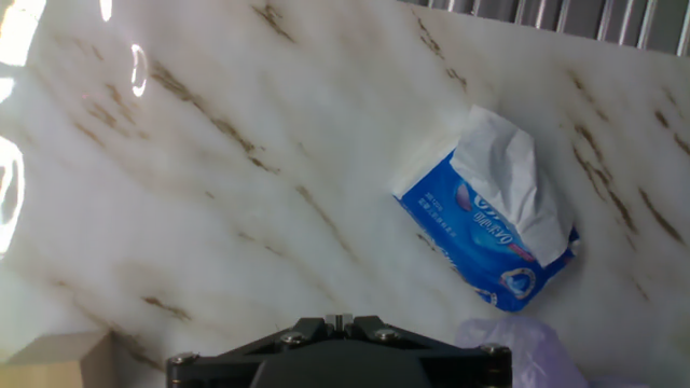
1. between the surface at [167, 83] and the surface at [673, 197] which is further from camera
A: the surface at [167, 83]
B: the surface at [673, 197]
B
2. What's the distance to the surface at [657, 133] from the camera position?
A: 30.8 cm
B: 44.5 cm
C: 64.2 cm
B
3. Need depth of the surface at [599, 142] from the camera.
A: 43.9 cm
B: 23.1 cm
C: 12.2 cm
A
